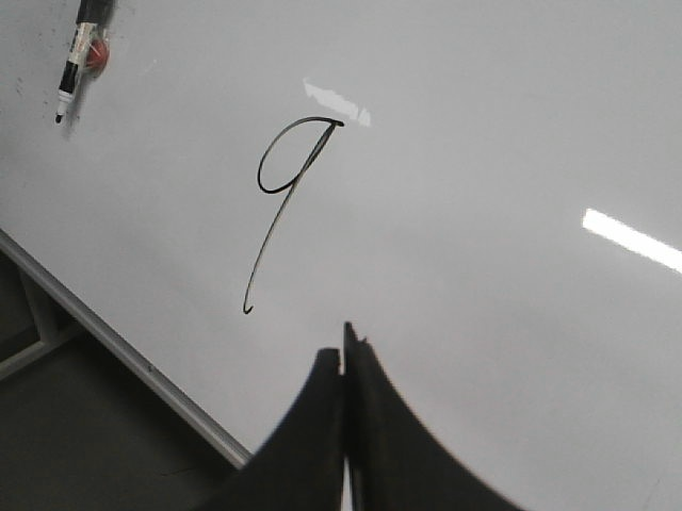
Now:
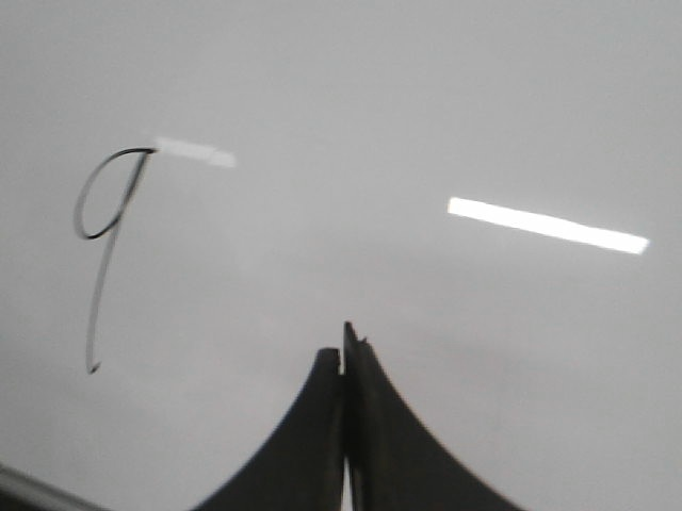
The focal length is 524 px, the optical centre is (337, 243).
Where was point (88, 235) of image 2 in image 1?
[266, 189]
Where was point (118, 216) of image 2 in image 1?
[296, 178]
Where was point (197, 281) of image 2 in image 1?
[357, 258]
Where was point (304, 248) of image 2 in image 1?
[473, 255]
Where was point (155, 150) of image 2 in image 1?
[342, 124]
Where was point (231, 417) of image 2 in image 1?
hidden
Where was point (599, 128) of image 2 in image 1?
out of view
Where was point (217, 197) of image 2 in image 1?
[397, 182]
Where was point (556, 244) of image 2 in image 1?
out of view
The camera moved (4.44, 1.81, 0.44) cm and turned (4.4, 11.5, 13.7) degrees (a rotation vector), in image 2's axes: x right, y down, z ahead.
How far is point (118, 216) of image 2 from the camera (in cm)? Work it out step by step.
In image 1: (296, 178)
Lens distortion: small
With the camera's turn undone = (296, 178) rotated by (-4.4, -11.5, -13.7) degrees = (178, 241)
Disparity in x = 178 − 118 = 60 px
Pixels from centre = 178 − 337 = -159 px
Depth = (focal length × move right − pixels from centre × move ahead) ÷ disparity = (524 × 4.44 − (-159) × 0.44) ÷ 60 = (2326.56 − (-69.96)) ÷ 60 = 2396.52 ÷ 60 = 39.9 cm
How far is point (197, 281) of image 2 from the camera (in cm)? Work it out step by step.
In image 1: (357, 258)
Lens distortion: small
With the camera's turn undone = (357, 258) rotated by (-4.4, -11.5, -13.7) degrees = (260, 306)
Disparity in x = 260 − 197 = 63 px
Pixels from centre = 260 − 337 = -77 px
Depth = (focal length × move right − pixels from centre × move ahead) ÷ disparity = (524 × 4.44 − (-77) × 0.44) ÷ 63 = (2326.56 − (-33.88)) ÷ 63 = 2360.44 ÷ 63 = 37.5 cm
